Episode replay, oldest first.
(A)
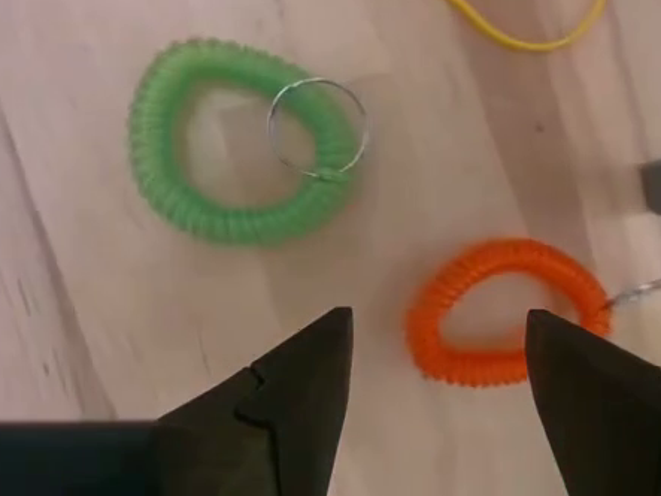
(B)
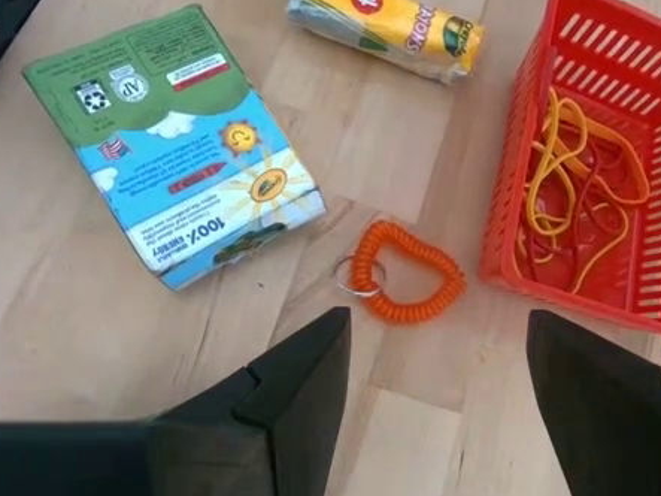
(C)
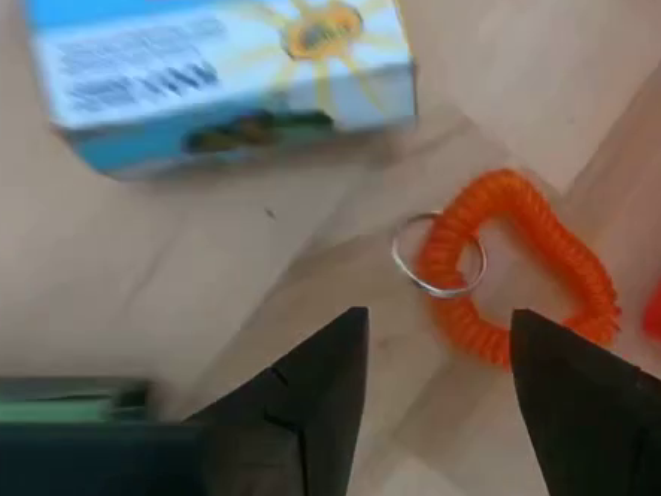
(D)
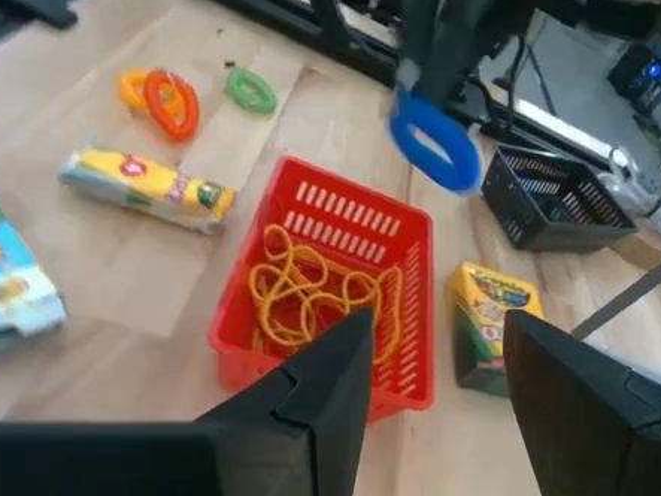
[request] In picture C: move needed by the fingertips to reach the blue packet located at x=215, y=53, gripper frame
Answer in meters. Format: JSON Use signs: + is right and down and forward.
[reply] {"right_m": -0.048, "down_m": -0.057, "forward_m": 0.008}
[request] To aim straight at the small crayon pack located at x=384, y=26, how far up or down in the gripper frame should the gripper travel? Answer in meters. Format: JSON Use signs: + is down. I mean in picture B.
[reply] {"down_m": -0.072}
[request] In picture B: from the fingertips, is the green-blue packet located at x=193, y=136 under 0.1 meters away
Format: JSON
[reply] {"answer": false}
